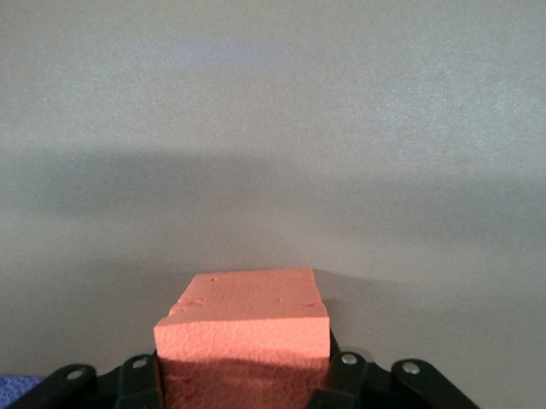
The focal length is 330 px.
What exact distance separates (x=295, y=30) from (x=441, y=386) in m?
0.148

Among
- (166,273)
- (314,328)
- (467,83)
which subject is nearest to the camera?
(314,328)

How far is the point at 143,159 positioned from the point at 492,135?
16.7cm

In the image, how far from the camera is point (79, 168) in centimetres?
16.5

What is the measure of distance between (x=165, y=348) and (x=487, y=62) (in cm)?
17.7

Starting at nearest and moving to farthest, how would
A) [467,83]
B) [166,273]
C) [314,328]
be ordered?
[314,328]
[467,83]
[166,273]

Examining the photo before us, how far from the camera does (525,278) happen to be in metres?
0.164

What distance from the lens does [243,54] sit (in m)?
0.151

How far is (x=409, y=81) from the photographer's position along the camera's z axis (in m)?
0.150

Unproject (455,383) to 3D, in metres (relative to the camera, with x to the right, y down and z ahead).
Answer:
(0.098, 0.096, 0.176)

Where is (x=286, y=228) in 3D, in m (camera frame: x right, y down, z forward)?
(0.006, 0.011, 0.165)

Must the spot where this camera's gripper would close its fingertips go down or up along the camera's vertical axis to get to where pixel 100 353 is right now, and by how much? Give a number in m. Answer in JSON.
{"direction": "down", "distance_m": 0.023}

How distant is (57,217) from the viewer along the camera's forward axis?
0.558 ft

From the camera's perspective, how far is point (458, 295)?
16.7cm

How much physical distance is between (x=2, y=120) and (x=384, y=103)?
0.186 metres

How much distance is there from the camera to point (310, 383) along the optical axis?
11.1cm

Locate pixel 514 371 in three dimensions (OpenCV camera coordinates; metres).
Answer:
(0.127, 0.088, 0.174)

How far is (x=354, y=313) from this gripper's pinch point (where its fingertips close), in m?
0.053

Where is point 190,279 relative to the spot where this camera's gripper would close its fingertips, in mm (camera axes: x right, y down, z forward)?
(-33, -21, 9)

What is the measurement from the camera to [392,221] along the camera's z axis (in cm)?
16.2

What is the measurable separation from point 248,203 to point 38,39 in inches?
4.92

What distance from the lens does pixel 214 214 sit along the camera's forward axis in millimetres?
165

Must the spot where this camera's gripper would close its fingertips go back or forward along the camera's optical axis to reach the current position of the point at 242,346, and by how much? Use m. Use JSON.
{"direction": "back", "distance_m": 0.056}

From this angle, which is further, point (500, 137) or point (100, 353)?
point (100, 353)

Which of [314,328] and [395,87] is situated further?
[395,87]

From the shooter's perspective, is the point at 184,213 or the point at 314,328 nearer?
the point at 314,328

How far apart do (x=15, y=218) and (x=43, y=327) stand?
0.063m
